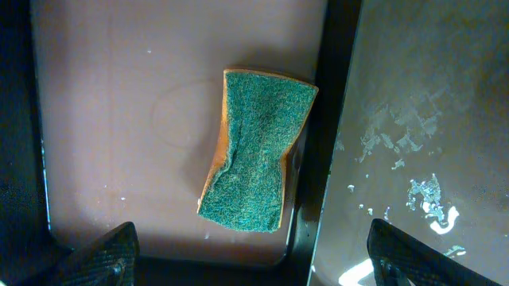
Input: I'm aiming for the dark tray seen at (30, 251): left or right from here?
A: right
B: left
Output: B
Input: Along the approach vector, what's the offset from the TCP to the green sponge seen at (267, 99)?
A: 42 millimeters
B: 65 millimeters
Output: B
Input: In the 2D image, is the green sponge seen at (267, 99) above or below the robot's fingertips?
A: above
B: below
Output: A
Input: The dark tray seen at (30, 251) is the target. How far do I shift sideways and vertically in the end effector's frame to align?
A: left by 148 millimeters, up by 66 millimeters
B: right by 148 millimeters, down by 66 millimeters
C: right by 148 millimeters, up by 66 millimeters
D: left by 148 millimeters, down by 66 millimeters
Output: D
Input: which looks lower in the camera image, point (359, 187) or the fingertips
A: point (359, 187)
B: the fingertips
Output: B
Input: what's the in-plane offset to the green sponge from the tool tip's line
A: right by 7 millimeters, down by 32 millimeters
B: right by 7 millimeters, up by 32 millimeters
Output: B
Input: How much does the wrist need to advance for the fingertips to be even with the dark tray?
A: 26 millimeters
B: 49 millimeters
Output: B
